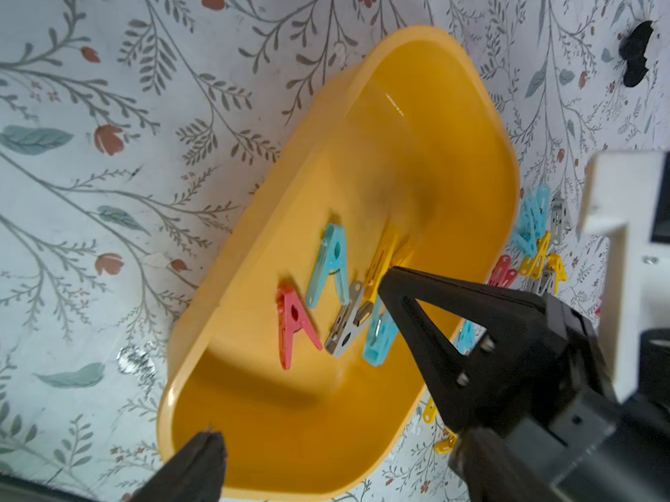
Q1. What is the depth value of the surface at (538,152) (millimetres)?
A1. That's 343mm.

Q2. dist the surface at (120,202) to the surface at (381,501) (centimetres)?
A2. Approximately 37.0cm.

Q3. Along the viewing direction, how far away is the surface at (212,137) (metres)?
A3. Roughly 0.180m from the viewpoint.

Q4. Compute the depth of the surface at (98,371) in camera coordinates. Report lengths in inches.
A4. Estimated at 7.1in.

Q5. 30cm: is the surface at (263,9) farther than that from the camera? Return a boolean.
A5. false

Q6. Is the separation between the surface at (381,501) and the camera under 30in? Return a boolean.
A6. true

